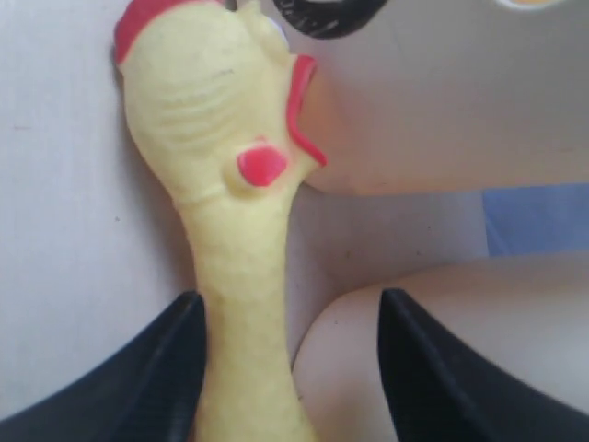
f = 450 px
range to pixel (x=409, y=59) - 125 millimeters
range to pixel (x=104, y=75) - 134 millimeters
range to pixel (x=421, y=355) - 86 millimeters
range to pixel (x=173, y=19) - 126 millimeters
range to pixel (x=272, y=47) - 132 millimeters
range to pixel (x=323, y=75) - 144 millimeters
